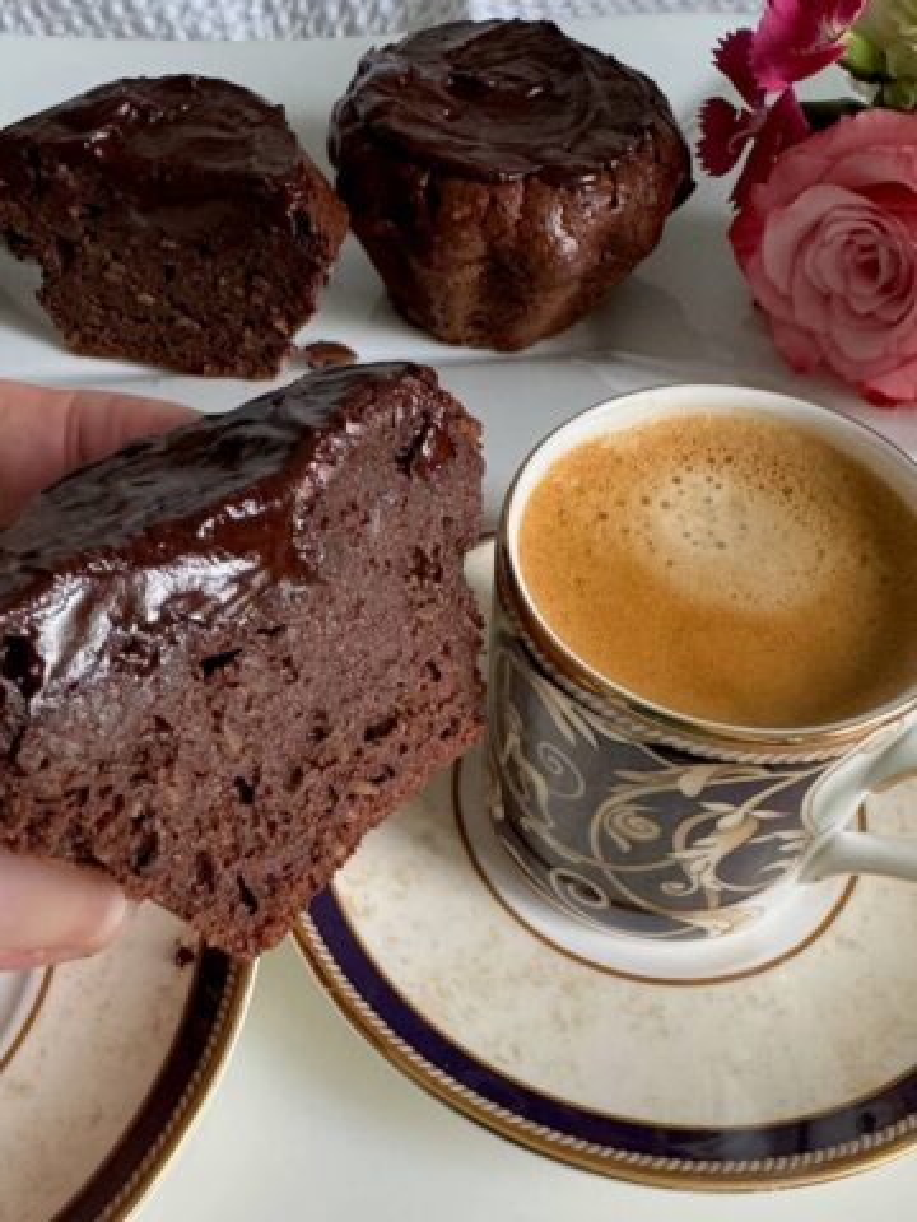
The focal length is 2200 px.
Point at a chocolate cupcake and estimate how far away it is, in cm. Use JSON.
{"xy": [503, 176], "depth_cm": 43.7}
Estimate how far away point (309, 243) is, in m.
0.44
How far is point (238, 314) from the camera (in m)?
0.46
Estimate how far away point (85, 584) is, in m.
0.29
